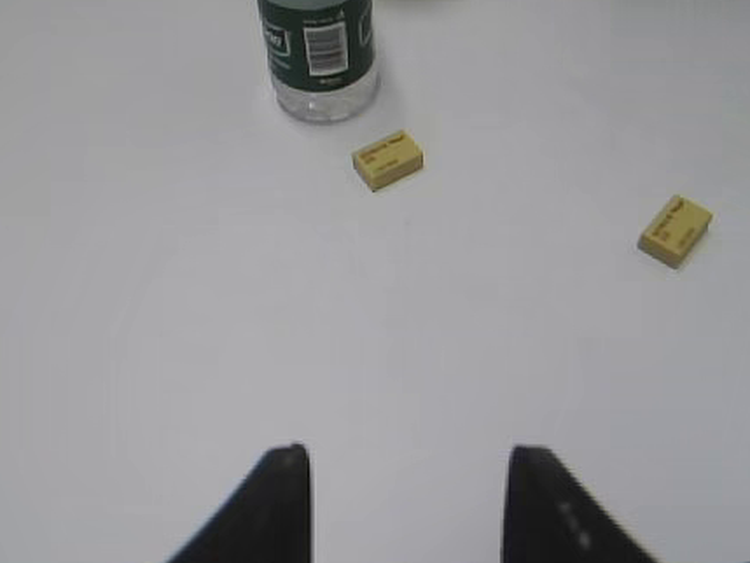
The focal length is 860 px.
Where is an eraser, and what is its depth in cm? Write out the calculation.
Pixel: (383, 161)
Endpoints: (360, 174), (416, 146)
Apparent span = sqrt((416 - 360)**2 + (174 - 146)**2) = 63 px
Actual span ~ 3.3 cm
Depth = focal length * actual span / apparent span = 860 * 3.3 / 63 = 45.0 cm
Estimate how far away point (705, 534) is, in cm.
33.8
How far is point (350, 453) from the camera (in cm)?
36.1
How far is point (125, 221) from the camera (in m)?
0.437
